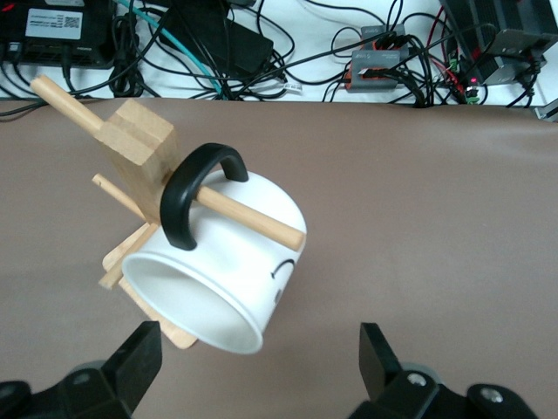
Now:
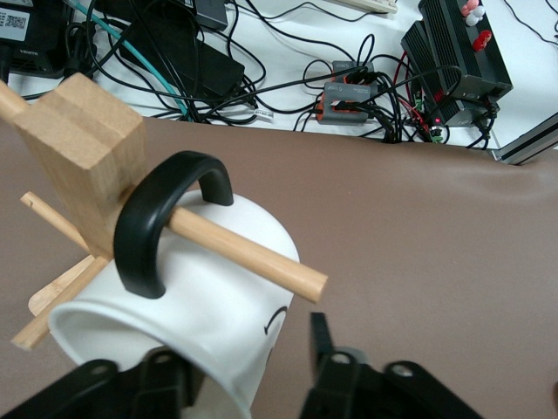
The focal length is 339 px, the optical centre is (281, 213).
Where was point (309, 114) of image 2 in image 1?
[338, 84]
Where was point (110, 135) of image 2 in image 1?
[153, 141]
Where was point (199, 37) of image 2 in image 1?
[229, 17]
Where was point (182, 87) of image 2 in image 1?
[216, 68]
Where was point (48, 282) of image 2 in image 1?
[115, 245]
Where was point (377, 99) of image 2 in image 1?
[408, 63]
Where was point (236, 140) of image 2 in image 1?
[267, 115]
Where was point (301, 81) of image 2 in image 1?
[329, 52]
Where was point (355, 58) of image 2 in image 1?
[385, 22]
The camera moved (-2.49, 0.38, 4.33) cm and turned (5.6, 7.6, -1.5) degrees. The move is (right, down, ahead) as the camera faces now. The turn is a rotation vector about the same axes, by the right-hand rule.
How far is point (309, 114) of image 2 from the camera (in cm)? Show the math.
Match in image 1: (338, 84)
Lens distortion: small
Corrected for the turn = (338, 84) rotated by (-5.6, -7.6, 1.5) degrees = (294, 123)
Parallax in x = 294 - 309 = -15 px
Pixels from centre = 294 - 281 = 13 px
Depth = (focal length · move right - pixels from centre · move ahead) / parallax = (339 · (-2.49) - 13 · 4.33) / (-15) = (-844.11 - 56.29) / (-15) = -900.4 / (-15) = 60.0 cm
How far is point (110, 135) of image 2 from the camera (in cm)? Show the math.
Match in image 1: (153, 141)
Lens distortion: small
Corrected for the turn = (153, 141) rotated by (-5.6, -7.6, 1.5) degrees = (103, 168)
Parallax in y = 168 - 135 = 33 px
Pixels from centre = 168 - 213 = -45 px
Depth = (focal length · move down - pixels from centre · move ahead) / parallax = (339 · 0.38 - (-45) · 4.33) / 33 = (128.82 - (-194.85)) / 33 = 323.67 / 33 = 9.8 cm
